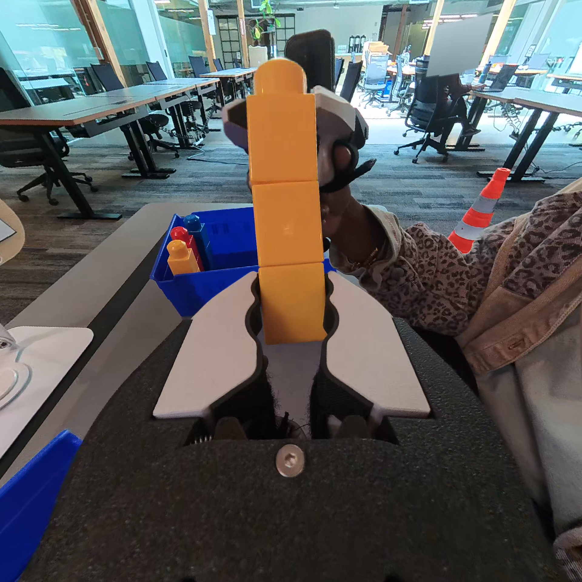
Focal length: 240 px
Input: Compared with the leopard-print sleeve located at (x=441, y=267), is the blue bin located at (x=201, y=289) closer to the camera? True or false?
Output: False.
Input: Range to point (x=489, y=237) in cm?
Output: ~33cm.
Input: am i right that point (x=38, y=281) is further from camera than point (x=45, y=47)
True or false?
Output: False.
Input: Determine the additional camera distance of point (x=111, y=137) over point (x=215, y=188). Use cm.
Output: ~164cm.
